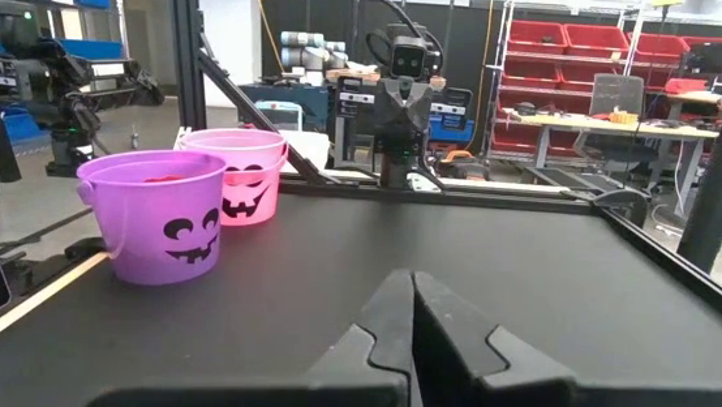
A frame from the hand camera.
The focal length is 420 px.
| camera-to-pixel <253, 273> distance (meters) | 0.48 |
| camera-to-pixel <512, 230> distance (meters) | 0.64 |
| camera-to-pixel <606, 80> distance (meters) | 3.41 |
